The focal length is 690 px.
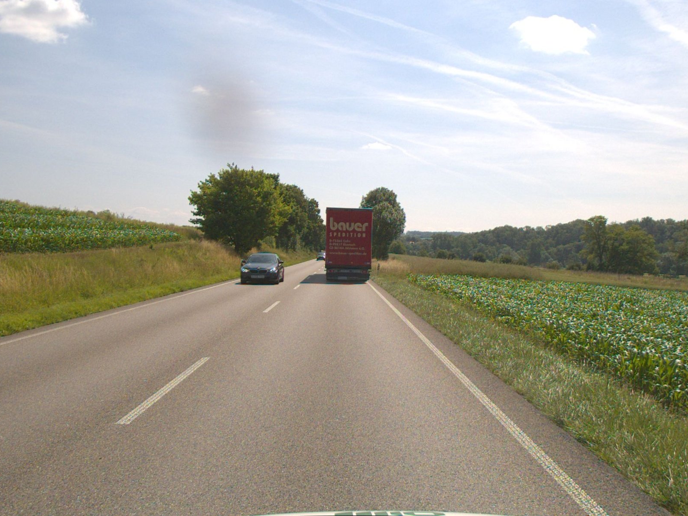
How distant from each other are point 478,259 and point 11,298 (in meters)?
50.7

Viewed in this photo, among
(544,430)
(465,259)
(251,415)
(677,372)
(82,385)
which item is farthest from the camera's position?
(465,259)

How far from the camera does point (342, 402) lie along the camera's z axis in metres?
7.15

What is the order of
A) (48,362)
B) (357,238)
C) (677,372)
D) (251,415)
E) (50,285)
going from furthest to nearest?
(357,238)
(50,285)
(677,372)
(48,362)
(251,415)

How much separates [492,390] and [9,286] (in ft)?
45.4

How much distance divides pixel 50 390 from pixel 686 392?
8.31 meters

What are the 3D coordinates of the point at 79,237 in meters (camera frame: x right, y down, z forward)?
(-12.01, -0.90, 31.67)

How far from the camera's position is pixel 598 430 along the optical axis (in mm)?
5915

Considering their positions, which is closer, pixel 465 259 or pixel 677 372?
pixel 677 372

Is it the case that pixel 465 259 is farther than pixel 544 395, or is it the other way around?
pixel 465 259

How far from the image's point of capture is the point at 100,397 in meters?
7.35

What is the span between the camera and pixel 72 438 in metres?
5.78

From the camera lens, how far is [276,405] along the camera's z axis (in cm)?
709

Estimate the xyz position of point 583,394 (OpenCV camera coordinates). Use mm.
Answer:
(2610, 1416, 7552)

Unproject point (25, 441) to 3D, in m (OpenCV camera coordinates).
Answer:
(-2.59, 1.42, 5.67)

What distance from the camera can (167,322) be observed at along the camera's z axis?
1521 centimetres

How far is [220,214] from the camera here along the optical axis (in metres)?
63.9

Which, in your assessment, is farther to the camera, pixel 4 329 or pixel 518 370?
pixel 4 329

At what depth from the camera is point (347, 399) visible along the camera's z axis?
24.1ft

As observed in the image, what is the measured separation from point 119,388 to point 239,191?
189ft

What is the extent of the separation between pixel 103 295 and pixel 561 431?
53.1ft

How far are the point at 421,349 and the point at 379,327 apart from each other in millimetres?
3178

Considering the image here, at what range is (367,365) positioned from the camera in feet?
31.6
